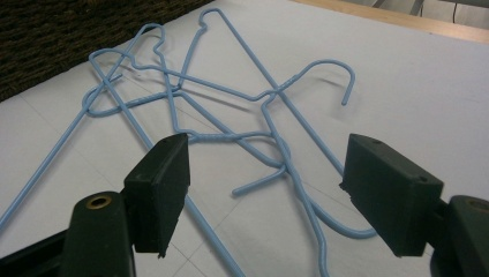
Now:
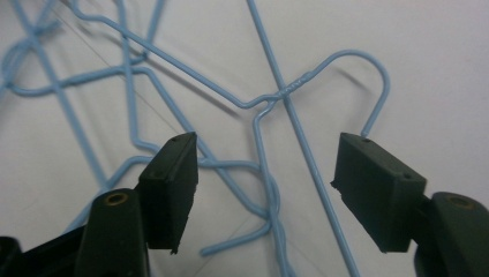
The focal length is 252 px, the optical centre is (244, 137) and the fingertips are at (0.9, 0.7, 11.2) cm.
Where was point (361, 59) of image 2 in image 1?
[331, 65]
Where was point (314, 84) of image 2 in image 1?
[301, 88]
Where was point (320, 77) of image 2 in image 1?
[304, 81]
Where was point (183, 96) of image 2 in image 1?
[209, 104]
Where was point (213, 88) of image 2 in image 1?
[229, 91]
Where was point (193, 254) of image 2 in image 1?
[225, 196]
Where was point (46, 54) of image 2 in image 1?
[115, 90]
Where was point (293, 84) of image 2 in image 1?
[286, 83]
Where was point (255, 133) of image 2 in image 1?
[264, 113]
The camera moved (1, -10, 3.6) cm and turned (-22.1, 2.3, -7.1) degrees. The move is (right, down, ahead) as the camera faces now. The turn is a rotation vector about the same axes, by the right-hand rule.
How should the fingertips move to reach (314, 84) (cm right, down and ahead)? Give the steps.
Same point in image 1: (301, 88)
Lens distortion: small
Corrected for the turn = (301, 88) rotated by (22.1, -2.3, 7.1) degrees = (312, -17)
Parallax in y = -17 - 84 = -101 px
Pixels from centre = -17 - 137 = -154 px
Depth = (focal length · move down - pixels from centre · move ahead) / parallax = (252 · (-10) - (-154) · 3.6) / (-101) = (-2520 - (-554.4)) / (-101) = -1965.6 / (-101) = 19.5 cm
Right of the camera = (x - centre x) · depth / focal length = (314 - 244) · 19.5 / 252 = 5.4 cm
Down from the camera = (y - centre y) · depth / focal length = (84 - 137) · 19.5 / 252 = -4.1 cm
From the fingertips = (right, down, depth) - fingertips = (5.4, -4.1, 19.5) - (0.9, 0.7, 11.2) = (4.5, -4.8, 8.3) cm
Would closing now pinch that exact spot? no
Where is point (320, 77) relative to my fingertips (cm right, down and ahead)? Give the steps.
Same point in image 1: (304, 81)
Lens distortion: small
Corrected for the turn = (304, 81) rotated by (22.1, -2.3, 7.1) degrees = (317, -26)
Parallax in y = -26 - 77 = -103 px
Pixels from centre = -26 - 137 = -163 px
Depth = (focal length · move down - pixels from centre · move ahead) / parallax = (252 · (-10) - (-163) · 3.6) / (-103) = (-2520 - (-586.8)) / (-103) = -1933.2 / (-103) = 18.8 cm
Right of the camera = (x - centre x) · depth / focal length = (320 - 244) · 18.8 / 252 = 5.7 cm
Down from the camera = (y - centre y) · depth / focal length = (77 - 137) · 18.8 / 252 = -4.5 cm
From the fingertips = (right, down, depth) - fingertips = (5.7, -4.5, 18.8) - (0.9, 0.7, 11.2) = (4.8, -5.2, 7.6) cm
Would closing now pinch that exact spot? no
